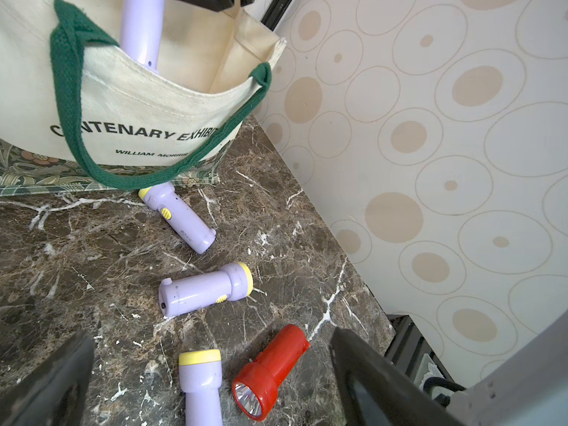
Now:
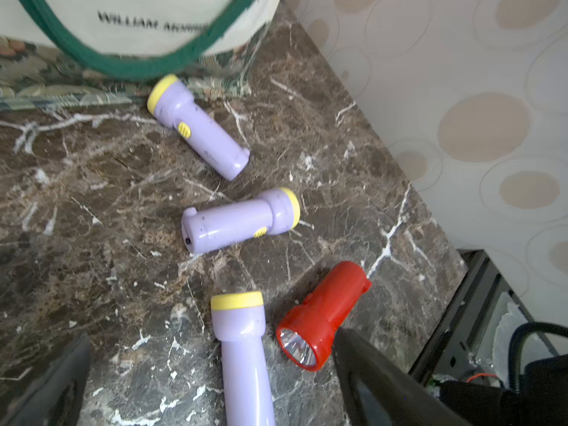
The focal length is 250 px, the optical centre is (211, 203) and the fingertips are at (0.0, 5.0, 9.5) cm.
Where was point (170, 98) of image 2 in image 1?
[157, 191]
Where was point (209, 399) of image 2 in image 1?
out of view
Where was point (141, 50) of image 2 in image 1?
[140, 165]
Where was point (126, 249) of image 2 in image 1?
[112, 311]
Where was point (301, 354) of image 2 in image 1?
[251, 406]
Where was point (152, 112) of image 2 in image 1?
[141, 198]
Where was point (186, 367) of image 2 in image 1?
[155, 418]
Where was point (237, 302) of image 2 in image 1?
[200, 358]
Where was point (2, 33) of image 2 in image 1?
[45, 155]
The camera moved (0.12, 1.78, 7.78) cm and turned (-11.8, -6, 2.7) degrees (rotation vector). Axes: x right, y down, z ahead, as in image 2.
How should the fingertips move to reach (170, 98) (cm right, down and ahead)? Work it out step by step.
In image 1: (157, 191)
Lens distortion: small, but non-square pixels can throw off triangulation
Depth ≈ 25.6 cm
Right of the camera ≈ -4.2 cm
Down from the camera ≈ -10.0 cm
Offset = (right, down, depth) − fingertips = (-4.2, -10.0, 25.6) − (0.0, 5.0, 9.5) = (-4.2, -15.0, 16.1) cm
Would the fingertips close on that exact spot? no
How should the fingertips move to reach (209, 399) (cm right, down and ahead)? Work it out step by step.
In image 1: out of view, so can't triangulate
Depth ≈ 20.4 cm
Right of the camera ≈ -0.2 cm
Down from the camera ≈ 15.0 cm
Offset = (right, down, depth) − fingertips = (-0.2, 15.0, 20.4) − (0.0, 5.0, 9.5) = (-0.2, 10.0, 10.9) cm
Would the fingertips close on that exact spot? no
